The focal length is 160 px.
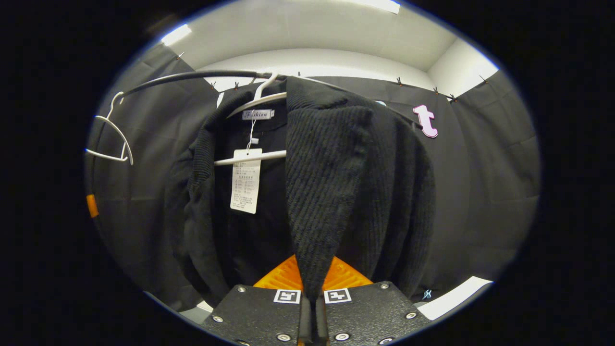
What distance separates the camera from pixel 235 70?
0.660 feet

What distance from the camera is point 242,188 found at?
19.5 centimetres

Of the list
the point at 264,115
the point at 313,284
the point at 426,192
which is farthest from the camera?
the point at 264,115

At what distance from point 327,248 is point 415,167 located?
11.2cm

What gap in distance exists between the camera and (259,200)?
189 millimetres

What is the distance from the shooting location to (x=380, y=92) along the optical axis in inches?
34.42

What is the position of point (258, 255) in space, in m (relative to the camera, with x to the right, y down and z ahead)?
(-0.072, 0.130, 0.188)

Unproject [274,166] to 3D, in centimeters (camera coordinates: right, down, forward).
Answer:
(-4.1, -1.5, 18.7)

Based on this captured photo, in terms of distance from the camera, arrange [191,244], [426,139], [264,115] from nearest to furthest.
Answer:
[191,244] → [264,115] → [426,139]

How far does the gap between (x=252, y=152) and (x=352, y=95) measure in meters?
0.147

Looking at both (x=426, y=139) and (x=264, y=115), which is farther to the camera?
(x=426, y=139)

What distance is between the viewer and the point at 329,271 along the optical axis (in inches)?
3.54

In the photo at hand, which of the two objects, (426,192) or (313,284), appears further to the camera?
(426,192)

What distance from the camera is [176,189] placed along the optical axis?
0.592 feet

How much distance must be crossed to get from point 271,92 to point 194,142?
179 mm

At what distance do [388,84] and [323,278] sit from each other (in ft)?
4.402

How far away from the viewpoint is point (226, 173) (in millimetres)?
205

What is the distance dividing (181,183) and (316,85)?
0.828 ft

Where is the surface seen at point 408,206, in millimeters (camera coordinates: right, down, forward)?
(93, 31, 119)

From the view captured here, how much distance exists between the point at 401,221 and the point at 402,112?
1035 millimetres

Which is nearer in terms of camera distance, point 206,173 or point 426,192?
point 426,192

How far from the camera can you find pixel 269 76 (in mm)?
221

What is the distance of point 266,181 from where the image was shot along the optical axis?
0.189 metres
